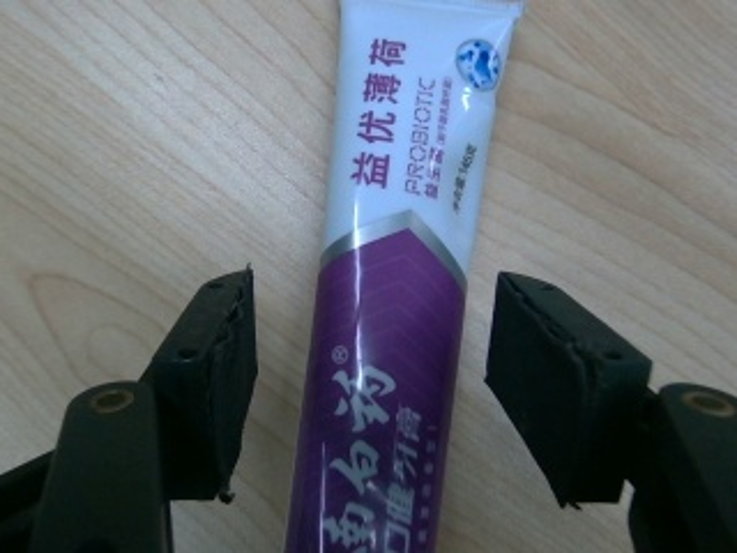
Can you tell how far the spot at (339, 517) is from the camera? ~9.8 cm
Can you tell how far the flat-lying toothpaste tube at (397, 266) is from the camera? ~10.7 cm
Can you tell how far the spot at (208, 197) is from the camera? ~12.4 cm
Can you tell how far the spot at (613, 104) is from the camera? ~13.8 cm
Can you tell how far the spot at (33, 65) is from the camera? ~12.3 cm
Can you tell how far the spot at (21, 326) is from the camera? ~11.6 cm
